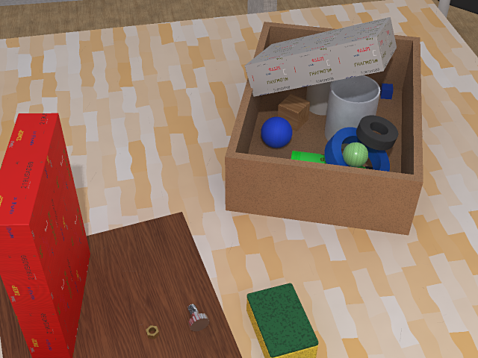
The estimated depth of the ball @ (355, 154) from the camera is one hundred six centimetres.
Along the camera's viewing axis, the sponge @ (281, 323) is ninety-two centimetres out.
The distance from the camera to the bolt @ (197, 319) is ninety-four centimetres.
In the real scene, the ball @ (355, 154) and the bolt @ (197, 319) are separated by thirty-five centimetres, point to point.
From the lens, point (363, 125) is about one hundred eleven centimetres away.
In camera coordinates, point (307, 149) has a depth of one hundred twenty-three centimetres.
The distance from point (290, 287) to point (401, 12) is eighty-eight centimetres.
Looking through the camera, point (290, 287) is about ninety-seven centimetres away.
